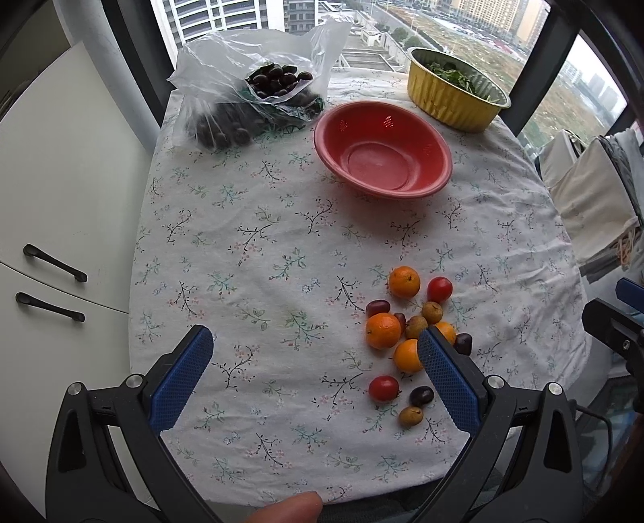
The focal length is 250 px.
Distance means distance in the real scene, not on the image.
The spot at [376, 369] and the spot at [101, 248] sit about 469mm from each other.
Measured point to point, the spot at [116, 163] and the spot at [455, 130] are 691mm apart.
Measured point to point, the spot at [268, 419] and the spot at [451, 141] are 534mm apart.
